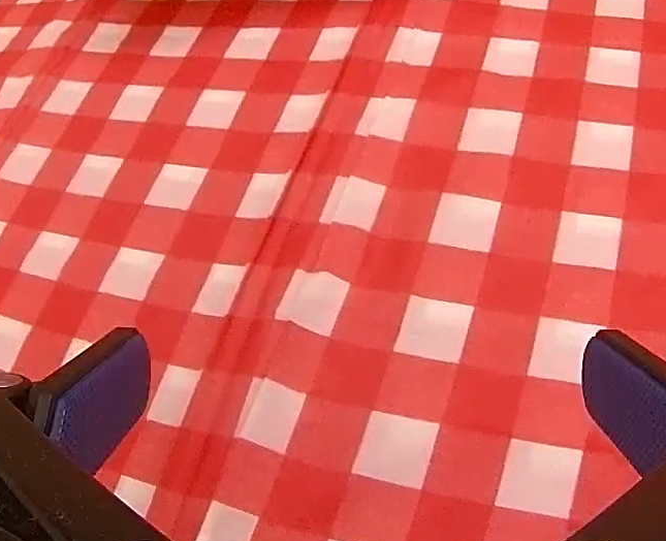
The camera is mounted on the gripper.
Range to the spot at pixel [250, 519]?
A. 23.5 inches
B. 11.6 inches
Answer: B
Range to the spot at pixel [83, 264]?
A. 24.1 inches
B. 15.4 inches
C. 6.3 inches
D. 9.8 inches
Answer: B
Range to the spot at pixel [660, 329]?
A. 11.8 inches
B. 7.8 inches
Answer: A
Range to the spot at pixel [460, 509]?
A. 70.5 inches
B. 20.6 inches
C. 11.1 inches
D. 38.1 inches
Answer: C
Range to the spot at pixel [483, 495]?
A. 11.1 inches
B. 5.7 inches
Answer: A
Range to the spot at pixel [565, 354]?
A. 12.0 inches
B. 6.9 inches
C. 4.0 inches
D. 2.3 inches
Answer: A
